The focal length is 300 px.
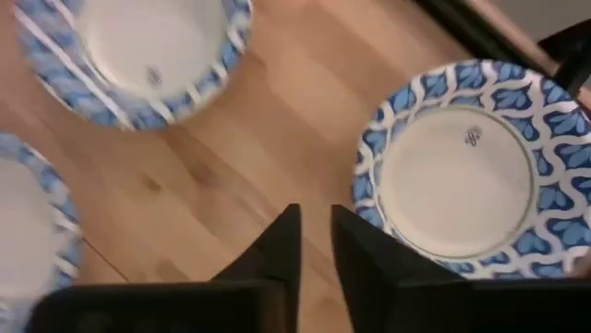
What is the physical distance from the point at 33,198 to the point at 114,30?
0.165 meters

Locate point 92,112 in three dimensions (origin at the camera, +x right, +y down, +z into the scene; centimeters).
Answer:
(-15.3, -4.0, 22.5)

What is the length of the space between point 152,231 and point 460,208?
0.271 meters

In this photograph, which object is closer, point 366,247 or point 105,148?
point 366,247

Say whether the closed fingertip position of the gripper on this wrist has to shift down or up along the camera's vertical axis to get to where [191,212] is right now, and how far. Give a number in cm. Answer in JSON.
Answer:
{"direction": "down", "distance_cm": 2.4}

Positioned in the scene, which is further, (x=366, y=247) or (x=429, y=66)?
(x=429, y=66)

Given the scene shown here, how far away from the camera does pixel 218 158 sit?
269mm

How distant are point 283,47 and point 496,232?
0.241 m

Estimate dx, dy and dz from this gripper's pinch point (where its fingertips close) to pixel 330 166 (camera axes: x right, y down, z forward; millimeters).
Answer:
(20, -17, 156)

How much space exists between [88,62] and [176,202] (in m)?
0.142

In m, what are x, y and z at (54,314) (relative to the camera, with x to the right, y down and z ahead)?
(-0.028, 0.017, 0.034)

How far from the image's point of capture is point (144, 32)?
26.6 centimetres

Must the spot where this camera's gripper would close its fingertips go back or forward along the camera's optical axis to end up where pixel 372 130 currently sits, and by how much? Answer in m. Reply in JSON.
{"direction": "forward", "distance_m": 0.100}

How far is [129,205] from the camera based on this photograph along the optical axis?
273 mm

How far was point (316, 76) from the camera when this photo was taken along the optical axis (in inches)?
10.42

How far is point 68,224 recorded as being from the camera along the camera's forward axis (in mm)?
259

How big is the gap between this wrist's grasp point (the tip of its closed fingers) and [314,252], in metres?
0.168

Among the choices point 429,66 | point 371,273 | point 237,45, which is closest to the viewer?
point 371,273

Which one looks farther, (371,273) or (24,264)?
(24,264)

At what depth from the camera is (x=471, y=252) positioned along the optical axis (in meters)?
0.250

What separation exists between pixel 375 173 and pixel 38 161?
276mm

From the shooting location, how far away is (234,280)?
0.057 metres

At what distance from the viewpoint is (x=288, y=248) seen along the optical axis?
0.072 metres

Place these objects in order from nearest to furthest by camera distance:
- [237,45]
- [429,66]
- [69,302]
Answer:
1. [69,302]
2. [237,45]
3. [429,66]

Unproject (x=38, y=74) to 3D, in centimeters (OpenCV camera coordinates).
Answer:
(-19.6, -6.9, 22.8)

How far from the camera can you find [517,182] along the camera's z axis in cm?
24.5

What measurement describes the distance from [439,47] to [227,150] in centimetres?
20.6
